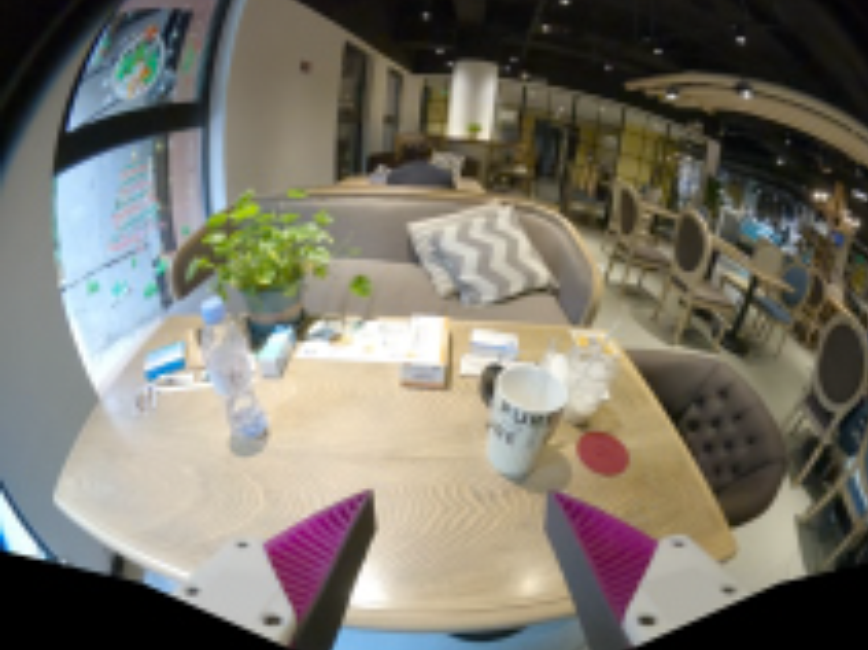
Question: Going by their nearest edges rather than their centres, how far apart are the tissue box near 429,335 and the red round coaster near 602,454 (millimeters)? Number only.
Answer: 243

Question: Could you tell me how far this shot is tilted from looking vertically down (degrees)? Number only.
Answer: 59

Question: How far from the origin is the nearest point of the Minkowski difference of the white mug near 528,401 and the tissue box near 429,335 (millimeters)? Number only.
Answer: 96

